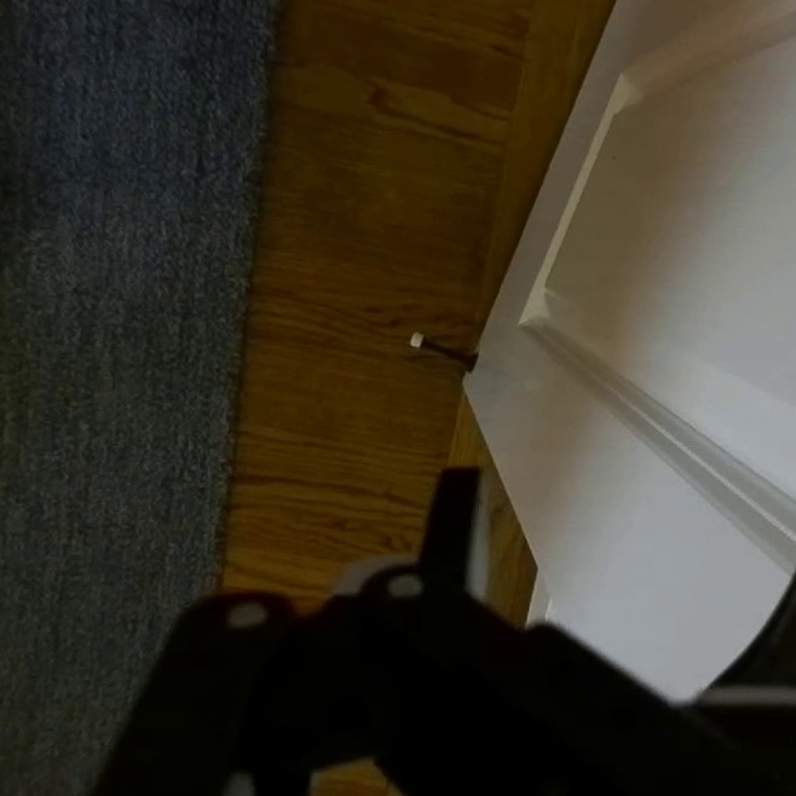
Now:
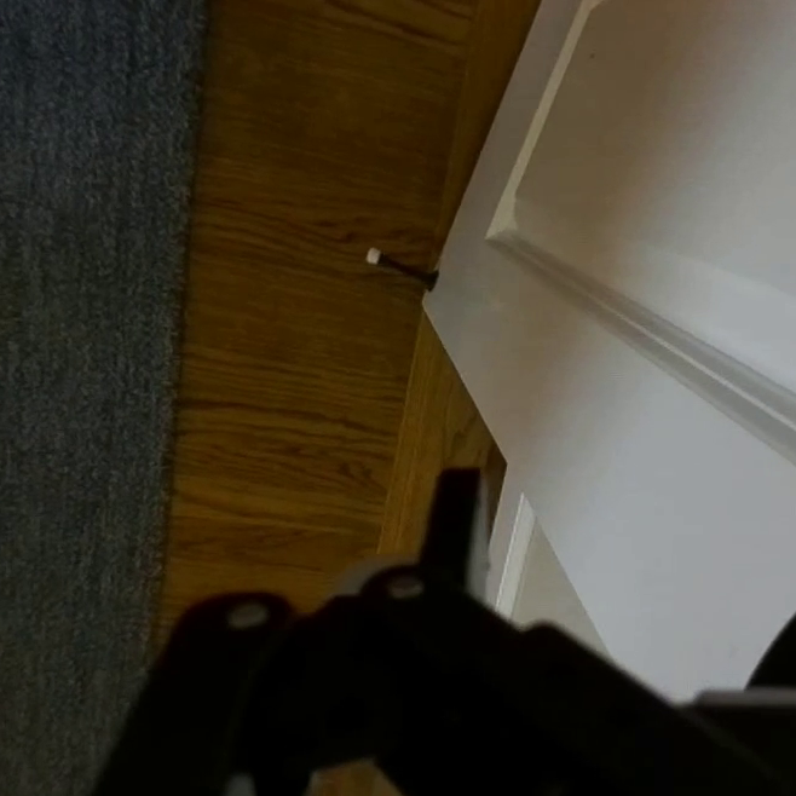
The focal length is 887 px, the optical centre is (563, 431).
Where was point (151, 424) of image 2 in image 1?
[207, 498]
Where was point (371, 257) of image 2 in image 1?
[415, 340]
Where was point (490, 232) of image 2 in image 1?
[522, 319]
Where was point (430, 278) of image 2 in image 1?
[469, 360]
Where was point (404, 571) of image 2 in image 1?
on the gripper
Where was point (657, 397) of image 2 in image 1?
[652, 479]
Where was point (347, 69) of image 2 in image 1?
[394, 169]
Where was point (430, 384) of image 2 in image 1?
[469, 460]
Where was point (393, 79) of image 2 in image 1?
[437, 176]
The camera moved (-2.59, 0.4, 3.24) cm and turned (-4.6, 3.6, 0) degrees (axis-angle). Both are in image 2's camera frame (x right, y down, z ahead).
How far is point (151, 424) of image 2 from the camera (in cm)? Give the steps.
Match in image 1: (207, 498)
Lens distortion: small
Corrected for the turn = (207, 498) rotated by (4.6, -3.6, 0) degrees = (142, 428)
Shift in x = 142 - 151 = -9 px, too small to triangulate
Depth ≈ 100.7 cm
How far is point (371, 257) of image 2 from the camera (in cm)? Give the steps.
Match in image 1: (415, 340)
Lens distortion: small
Corrected for the turn = (415, 340) rotated by (4.6, -3.6, 0) degrees = (355, 266)
Shift in x = 355 - 371 = -16 px
Pixels from centre = 355 - 563 = -208 px
Depth = (focal length × move right - pixels from centre × move ahead) / shift = (887 × (-2.59) - (-208) × 3.24) / (-16) = (-2297.33 - (-673.92)) / (-16) = -1623.41 / (-16) = 101.5 cm
